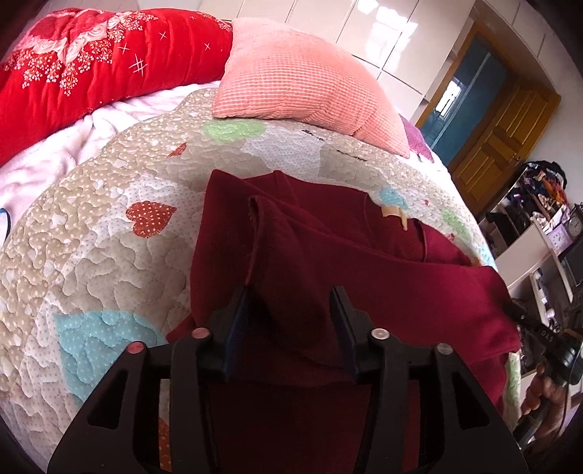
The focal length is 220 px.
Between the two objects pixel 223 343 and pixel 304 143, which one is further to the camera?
pixel 304 143

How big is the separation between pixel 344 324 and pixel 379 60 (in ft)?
6.496

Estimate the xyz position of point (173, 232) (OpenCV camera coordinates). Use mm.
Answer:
(-91, -5, 162)

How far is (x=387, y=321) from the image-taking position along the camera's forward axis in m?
0.157

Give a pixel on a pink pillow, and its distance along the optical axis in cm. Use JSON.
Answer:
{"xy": [302, 88], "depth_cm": 28.5}

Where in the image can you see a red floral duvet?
[91, 66]

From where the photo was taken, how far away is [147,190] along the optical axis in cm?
17.8

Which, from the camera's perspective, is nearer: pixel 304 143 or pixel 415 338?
pixel 415 338

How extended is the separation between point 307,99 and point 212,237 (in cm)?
28.0

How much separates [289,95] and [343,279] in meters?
0.277

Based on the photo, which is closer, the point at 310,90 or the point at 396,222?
the point at 396,222

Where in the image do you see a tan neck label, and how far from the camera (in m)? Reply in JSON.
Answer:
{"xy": [392, 212], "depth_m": 0.254}

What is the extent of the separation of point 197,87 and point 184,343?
1.584 ft

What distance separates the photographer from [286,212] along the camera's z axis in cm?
17.2

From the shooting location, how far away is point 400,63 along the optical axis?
1.216 meters

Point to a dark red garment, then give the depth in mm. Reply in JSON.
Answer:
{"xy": [328, 255], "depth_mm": 164}

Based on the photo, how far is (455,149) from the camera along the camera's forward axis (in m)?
2.320

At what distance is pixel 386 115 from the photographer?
359 millimetres

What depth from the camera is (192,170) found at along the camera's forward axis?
0.701 feet

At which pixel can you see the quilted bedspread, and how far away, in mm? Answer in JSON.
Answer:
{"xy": [109, 255], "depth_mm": 129}

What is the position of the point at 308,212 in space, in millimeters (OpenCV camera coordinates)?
(18, -23, 197)

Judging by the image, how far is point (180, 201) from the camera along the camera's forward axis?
0.184m
